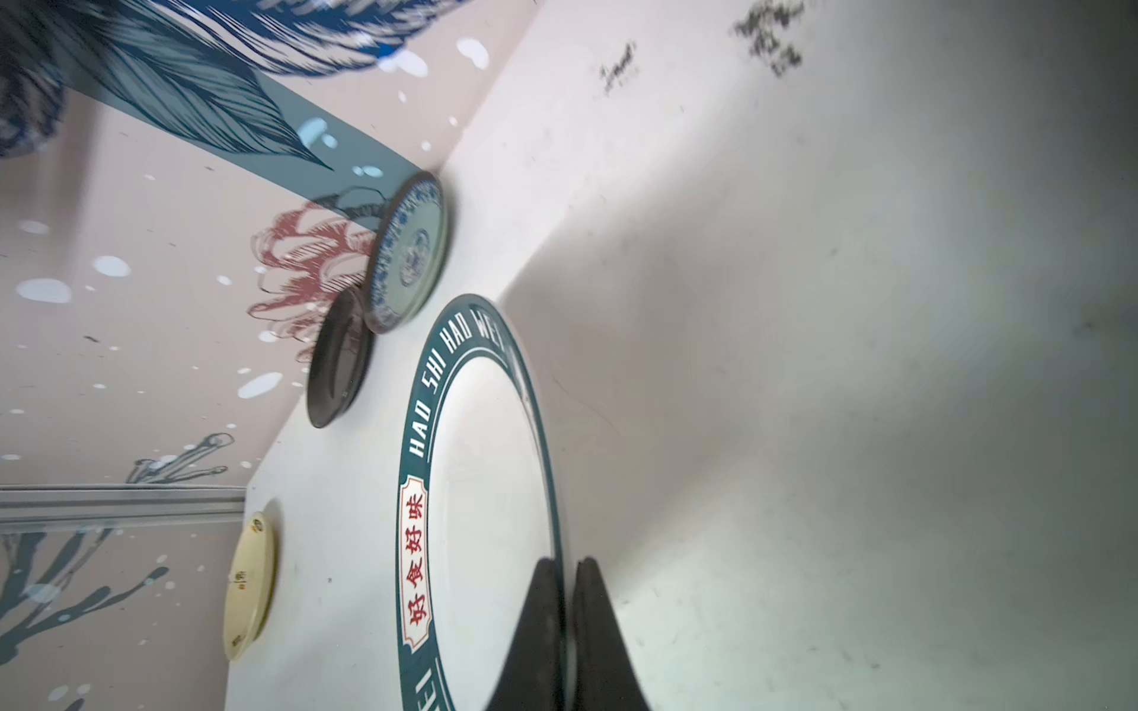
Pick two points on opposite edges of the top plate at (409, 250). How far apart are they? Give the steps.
True size ≈ 14.9 cm
Edge pixels: (381, 333), (433, 175)
Apparent size = √((433 − 381)² + (333 − 175)²) = 166 px
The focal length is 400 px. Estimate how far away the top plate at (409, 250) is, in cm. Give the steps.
Distance from the camera = focal length × true size / apparent size = 400 × 14.9 / 166 = 35.9 cm
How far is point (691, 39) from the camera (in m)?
0.214
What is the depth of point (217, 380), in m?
0.511
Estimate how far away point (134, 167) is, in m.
0.335
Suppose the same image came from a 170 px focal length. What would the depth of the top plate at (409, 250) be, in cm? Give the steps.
Distance from the camera = focal length × true size / apparent size = 170 × 14.9 / 166 = 15.3 cm
